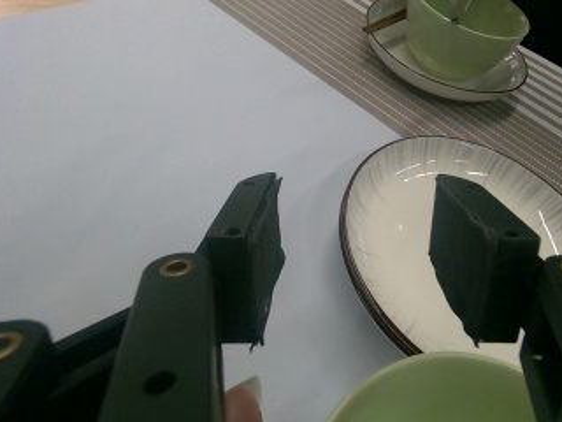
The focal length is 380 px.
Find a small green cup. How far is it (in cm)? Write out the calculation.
Location: (464, 32)
Opposite edges: (408, 40), (522, 40)
Apparent span = 522 - 408 = 114 px
Real span ~ 10.4 cm
Distance from the camera = focal length * real span / apparent span = 380 * 10.4 / 114 = 34.7 cm
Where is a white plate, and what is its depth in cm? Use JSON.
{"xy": [490, 85], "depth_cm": 39.2}
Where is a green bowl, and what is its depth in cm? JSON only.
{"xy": [445, 385], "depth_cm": 13.9}
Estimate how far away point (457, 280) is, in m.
0.091
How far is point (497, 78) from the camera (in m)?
0.397
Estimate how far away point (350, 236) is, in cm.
21.9
